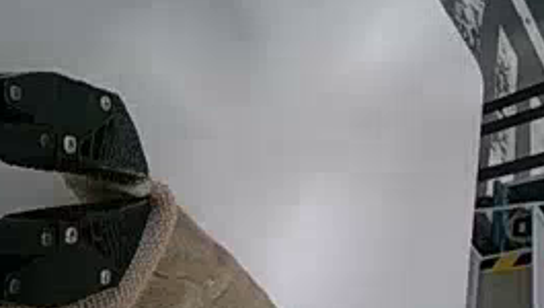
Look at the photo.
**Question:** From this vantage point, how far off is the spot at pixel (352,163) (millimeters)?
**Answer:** 436 millimeters

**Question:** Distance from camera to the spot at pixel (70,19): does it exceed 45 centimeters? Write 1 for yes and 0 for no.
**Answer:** 0

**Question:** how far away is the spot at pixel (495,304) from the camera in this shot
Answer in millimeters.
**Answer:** 2065 millimeters

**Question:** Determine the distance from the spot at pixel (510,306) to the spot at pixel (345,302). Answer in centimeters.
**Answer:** 204.6 centimeters

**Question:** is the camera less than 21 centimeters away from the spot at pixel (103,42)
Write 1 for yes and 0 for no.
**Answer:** 0

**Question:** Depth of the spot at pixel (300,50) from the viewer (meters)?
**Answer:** 0.434 meters

